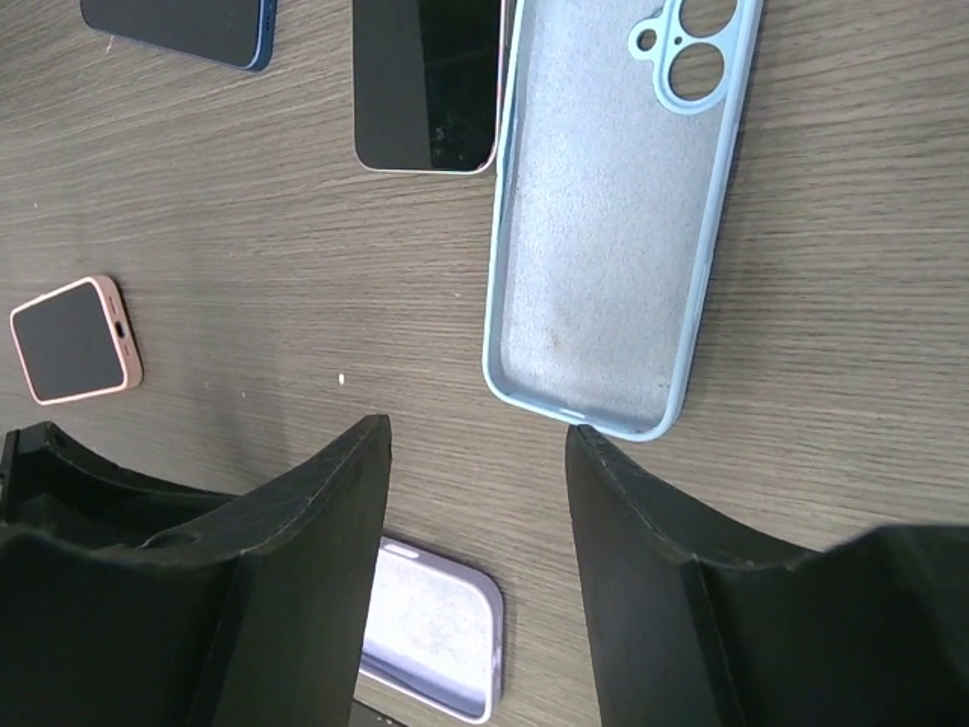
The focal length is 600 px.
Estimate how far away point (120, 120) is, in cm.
34.1
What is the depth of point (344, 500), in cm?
10.1
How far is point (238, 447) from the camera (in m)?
0.344
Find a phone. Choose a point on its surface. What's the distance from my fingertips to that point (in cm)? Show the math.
Where the fingertips would meet: pixel (475, 434), depth ≈ 14.9 cm
Phone: pixel (71, 332), depth ≈ 39.8 cm
Forward = object depth − fingertip depth = 39.8 − 14.9 = 24.9 cm
Right of the fingertips ≈ -27.9 cm
Down from the fingertips ≈ -3.9 cm
Distance = √(forward² + right² + down²) = √(24.9² + (-27.9)² + (-3.9)²) = 37.6 cm
